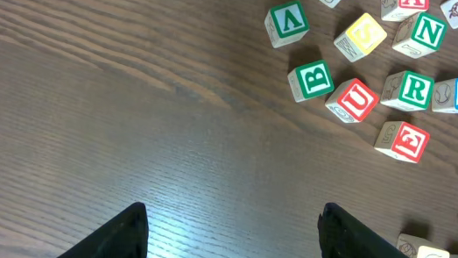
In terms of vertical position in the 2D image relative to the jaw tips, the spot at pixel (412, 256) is further down.
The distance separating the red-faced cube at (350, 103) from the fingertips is 0.203 meters.
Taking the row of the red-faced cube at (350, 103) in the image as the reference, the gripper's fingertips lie below it.
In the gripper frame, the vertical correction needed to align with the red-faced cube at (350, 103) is 0.030 meters down.
